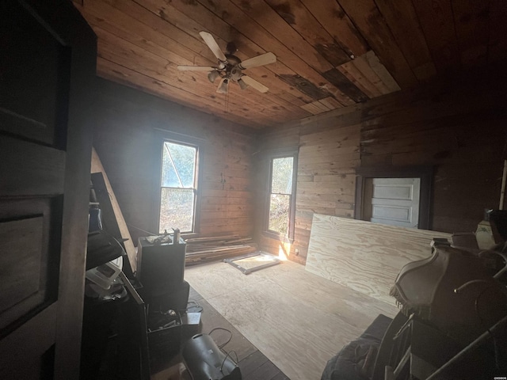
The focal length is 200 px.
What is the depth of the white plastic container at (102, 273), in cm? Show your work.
Opposite edges: (86, 277), (122, 262)
Physical size ≈ 27.3 cm
Size in the image = √((122 − 86)² + (277 − 262)²) = 39 px
Depth = focal length × physical size / size in the image = 200 × 27.3 / 39 = 140.0 cm
